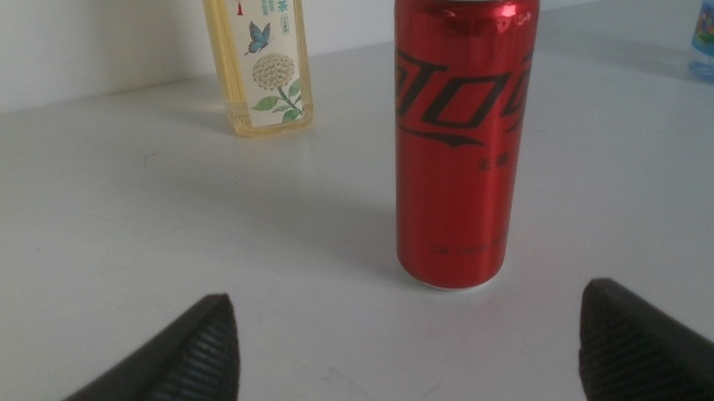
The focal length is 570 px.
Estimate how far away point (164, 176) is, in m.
0.368
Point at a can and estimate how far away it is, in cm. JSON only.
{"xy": [465, 125], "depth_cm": 22.8}
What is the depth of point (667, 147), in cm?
39.5
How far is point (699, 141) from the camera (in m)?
0.402
